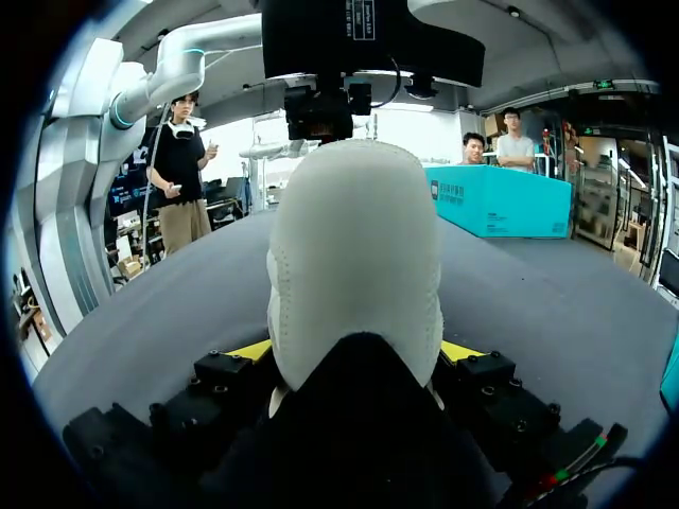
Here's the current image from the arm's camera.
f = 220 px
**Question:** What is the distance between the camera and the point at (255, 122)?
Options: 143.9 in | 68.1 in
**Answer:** 68.1 in

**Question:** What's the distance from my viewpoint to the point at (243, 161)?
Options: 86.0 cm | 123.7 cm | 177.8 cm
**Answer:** 177.8 cm

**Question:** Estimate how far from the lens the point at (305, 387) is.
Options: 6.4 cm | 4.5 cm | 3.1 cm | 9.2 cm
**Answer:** 6.4 cm

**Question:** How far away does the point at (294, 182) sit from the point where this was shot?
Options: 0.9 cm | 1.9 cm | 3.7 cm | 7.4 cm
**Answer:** 7.4 cm

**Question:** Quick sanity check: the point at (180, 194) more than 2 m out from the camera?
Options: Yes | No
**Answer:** No

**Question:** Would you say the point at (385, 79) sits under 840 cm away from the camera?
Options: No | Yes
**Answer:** Yes

